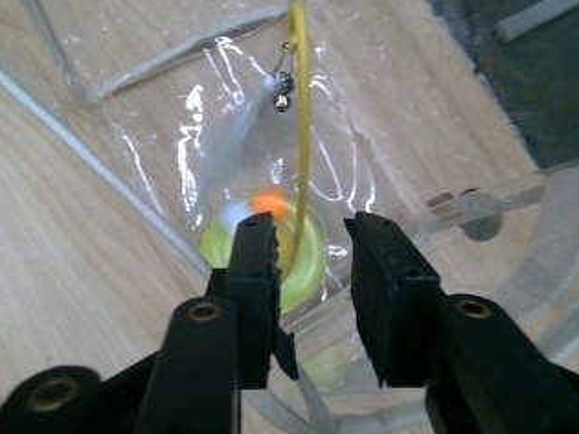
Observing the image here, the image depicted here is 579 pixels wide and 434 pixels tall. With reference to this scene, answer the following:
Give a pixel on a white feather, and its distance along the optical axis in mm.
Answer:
(236, 135), 332 mm

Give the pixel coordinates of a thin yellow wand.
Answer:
(302, 135)

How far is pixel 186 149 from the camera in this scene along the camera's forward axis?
321 mm

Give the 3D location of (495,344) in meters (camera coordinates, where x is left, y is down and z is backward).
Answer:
(-0.033, 0.021, -0.065)

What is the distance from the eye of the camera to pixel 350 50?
368 mm

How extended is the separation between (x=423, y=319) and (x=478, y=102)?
14.59 inches

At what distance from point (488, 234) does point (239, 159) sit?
0.763ft

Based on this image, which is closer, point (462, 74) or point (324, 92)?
point (324, 92)

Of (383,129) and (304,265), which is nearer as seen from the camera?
(304,265)

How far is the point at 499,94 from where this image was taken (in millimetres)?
400

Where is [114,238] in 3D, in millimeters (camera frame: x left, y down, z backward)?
(131, 16, -297)

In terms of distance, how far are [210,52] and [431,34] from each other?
0.216 metres

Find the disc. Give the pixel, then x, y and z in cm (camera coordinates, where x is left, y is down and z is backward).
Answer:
(309, 273), at (-1.4, 4.0, -28.6)

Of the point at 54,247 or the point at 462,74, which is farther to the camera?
the point at 462,74

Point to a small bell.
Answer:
(282, 100)

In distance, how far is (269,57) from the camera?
1.145ft

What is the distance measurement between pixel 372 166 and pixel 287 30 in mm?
144

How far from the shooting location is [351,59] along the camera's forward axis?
14.45 inches

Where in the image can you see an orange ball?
[271, 205]

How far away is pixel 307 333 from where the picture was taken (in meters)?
0.314

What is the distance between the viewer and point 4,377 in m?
0.266

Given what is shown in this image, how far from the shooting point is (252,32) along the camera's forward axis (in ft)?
1.150
